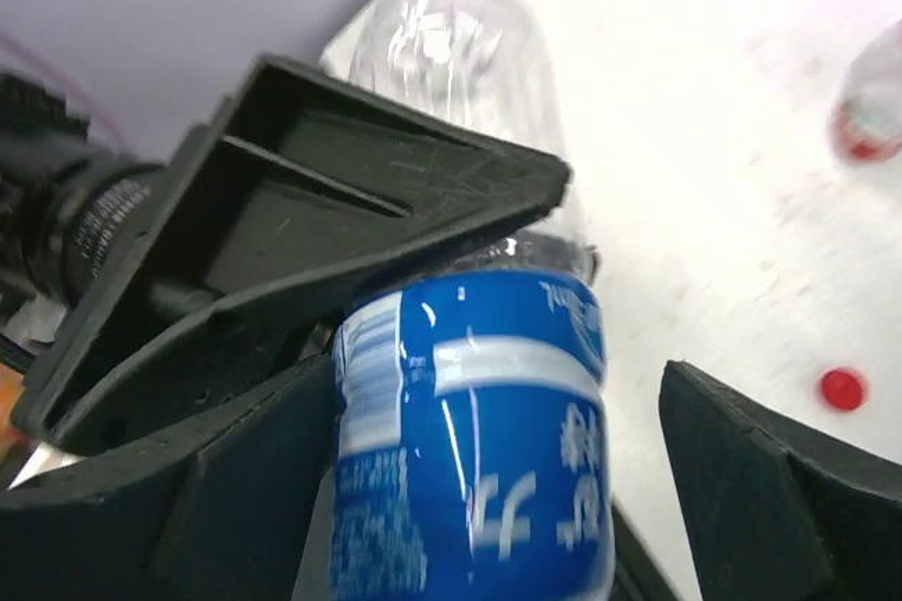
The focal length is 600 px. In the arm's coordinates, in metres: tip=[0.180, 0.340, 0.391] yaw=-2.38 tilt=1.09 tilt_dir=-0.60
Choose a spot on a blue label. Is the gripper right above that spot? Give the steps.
Blue label: at (472, 535)
Going straight down, the gripper lands at: (498, 364)
Offset right in the image ~ 0.013 m, after correcting for the viewing angle (in raw pixels, the point is left of the landing spot)
Offset up in the image ~ -0.031 m
Image right, in the arm's axes = (cos(yaw), sin(yaw)) = (cos(-2.38), sin(-2.38)) = (-0.724, -0.690)
Image up, in the arm's axes = (-sin(yaw), cos(yaw)) = (0.690, -0.724)
Move = offset right * image right + offset up * image up = 0.013 * (-0.724, -0.690) + (-0.031) * (0.690, -0.724) = (-0.031, 0.013) m
Goal = tip + move = (0.180, 0.340) + (-0.031, 0.013) = (0.149, 0.353) m
Distance to move = sqrt((-0.031)**2 + 0.013**2) = 0.034 m
Lined up (within 0.02 m)? 0.034 >= 0.02, so no
